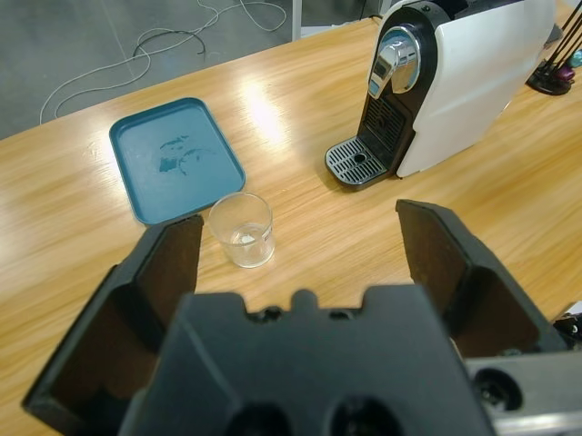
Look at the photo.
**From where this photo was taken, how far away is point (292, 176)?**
Point (292, 176) sits about 43.7 cm away.

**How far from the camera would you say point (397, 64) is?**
I'd estimate 28.1 cm.

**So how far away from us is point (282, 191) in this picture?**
Estimated at 42.5 cm.

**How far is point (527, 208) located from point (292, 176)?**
roughly 36.8 cm

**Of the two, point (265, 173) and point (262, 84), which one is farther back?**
Point (262, 84) is more distant.

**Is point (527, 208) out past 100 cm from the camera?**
No.

